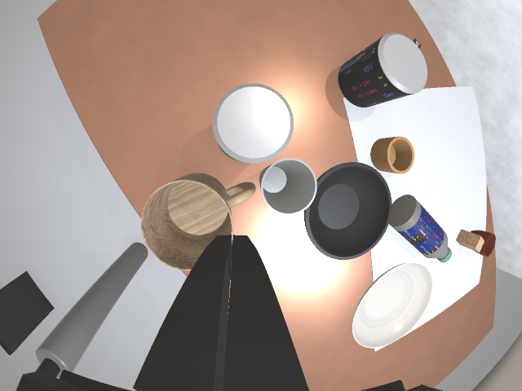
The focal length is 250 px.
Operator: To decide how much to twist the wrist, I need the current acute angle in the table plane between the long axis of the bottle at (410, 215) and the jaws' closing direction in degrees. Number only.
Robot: 35
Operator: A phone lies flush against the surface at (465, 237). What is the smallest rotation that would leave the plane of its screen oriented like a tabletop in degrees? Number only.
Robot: 90
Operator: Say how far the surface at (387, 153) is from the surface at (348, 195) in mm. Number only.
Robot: 80
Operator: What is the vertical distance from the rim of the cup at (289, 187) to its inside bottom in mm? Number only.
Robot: 79
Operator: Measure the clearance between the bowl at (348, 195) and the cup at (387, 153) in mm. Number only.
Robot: 20
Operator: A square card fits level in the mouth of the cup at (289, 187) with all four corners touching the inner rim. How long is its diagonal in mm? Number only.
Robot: 52
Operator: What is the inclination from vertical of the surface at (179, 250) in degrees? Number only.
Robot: 0
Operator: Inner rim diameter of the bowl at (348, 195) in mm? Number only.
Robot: 118
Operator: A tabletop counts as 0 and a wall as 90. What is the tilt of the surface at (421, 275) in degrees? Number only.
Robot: 44
